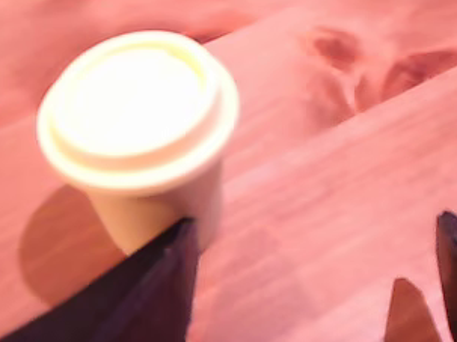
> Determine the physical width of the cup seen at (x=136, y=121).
3.2 centimetres
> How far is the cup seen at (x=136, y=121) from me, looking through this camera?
11.6 centimetres
